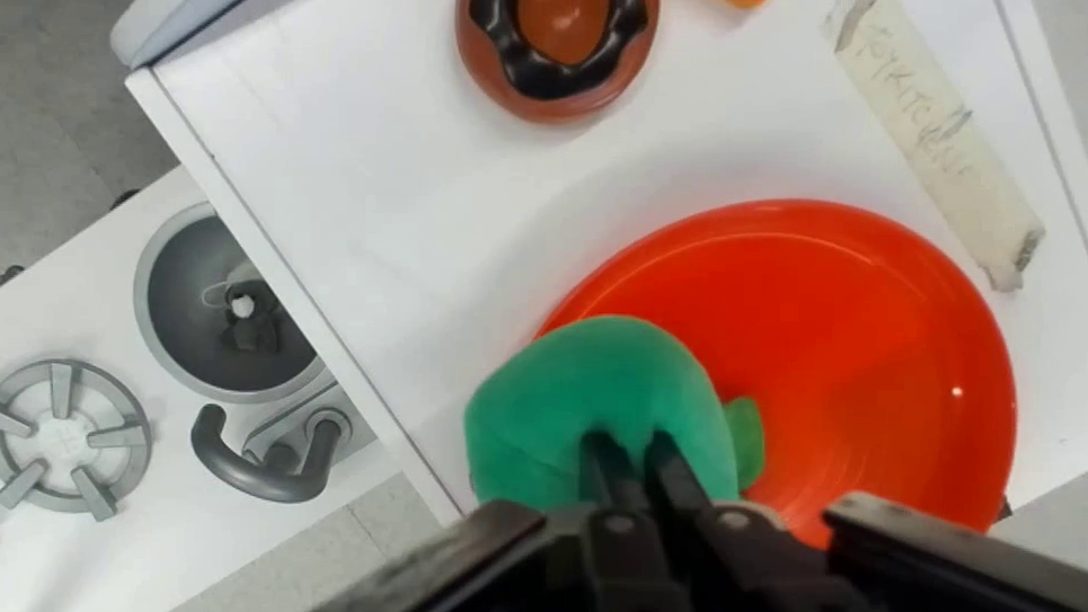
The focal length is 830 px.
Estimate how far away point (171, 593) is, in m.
0.723
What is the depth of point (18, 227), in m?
1.044
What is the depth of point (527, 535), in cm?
12.2
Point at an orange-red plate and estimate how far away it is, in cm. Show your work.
Position in the image: (899, 356)
Endpoints: (761, 430), (916, 234)
Size in pixels = √((916 - 761)² + (430 - 234)²) = 250 px
Real size ≈ 8.3 cm
Depth = focal length · real size / size in pixels = 830 · 8.3 / 250 = 27.6 cm
